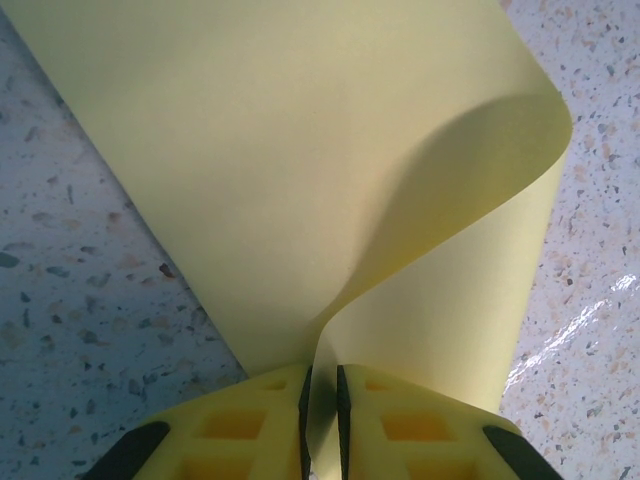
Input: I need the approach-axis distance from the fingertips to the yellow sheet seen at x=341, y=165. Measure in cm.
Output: It's 2.0 cm.
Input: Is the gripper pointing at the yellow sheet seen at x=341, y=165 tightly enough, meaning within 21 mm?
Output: no
